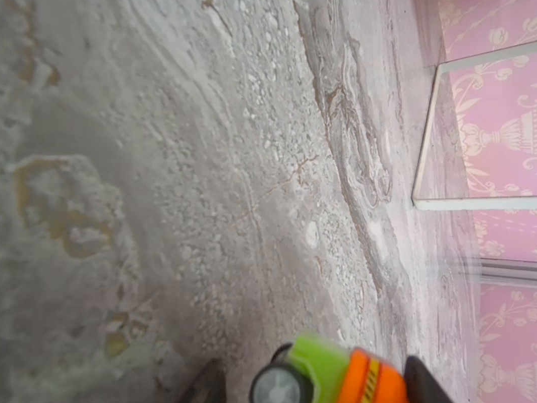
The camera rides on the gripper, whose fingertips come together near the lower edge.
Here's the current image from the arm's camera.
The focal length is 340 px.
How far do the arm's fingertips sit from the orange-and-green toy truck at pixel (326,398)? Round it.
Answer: 2 centimetres
